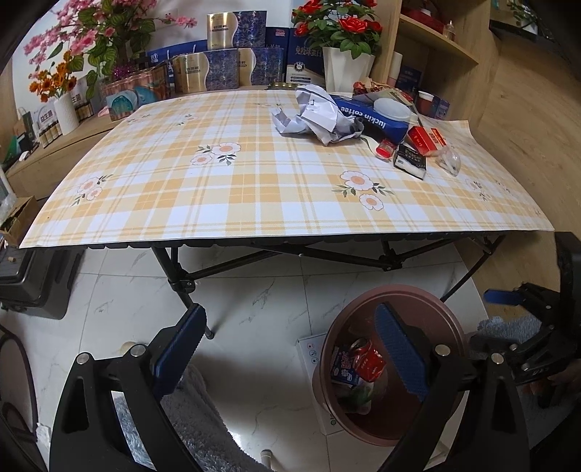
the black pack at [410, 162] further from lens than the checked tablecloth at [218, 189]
yes
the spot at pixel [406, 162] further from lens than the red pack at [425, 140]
no
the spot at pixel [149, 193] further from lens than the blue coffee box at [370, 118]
no
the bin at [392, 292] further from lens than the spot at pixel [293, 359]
no
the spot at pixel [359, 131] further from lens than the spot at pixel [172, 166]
yes
